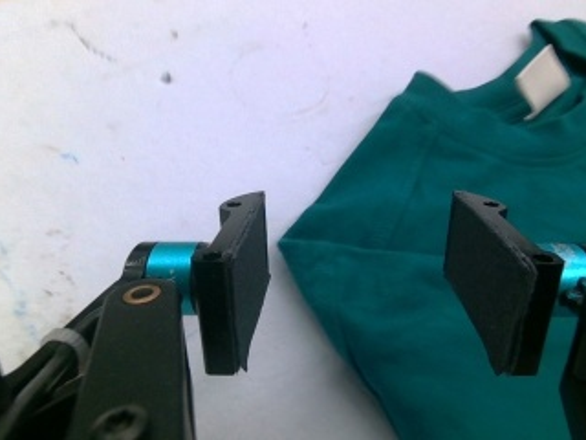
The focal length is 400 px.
**Order the point at x=145, y=171 and the point at x=411, y=268 by distance to the camera: which is closest?**
The point at x=411, y=268.

**From the camera's point of view, is the point at x=506, y=142 more than 20 inches away? (yes/no)**
No.

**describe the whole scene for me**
A teal garment with a neckline and a pale label lies on a whitish surface with some smudges and marks. Two black gripper jaws with shiny blue fittings are in the foreground, open and not holding anything.

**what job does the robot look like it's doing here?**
It looks like it's handling or folding a piece of clothing.

**Taking depth into account, what's the distance between the shirt near x=520, y=211 and the spot near x=90, y=118?**
7.4 inches.

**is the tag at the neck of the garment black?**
No, it's white.

**Which is nearer in depth, the point at x=520, y=65 or the shirt near x=520, y=211?**
The shirt near x=520, y=211.

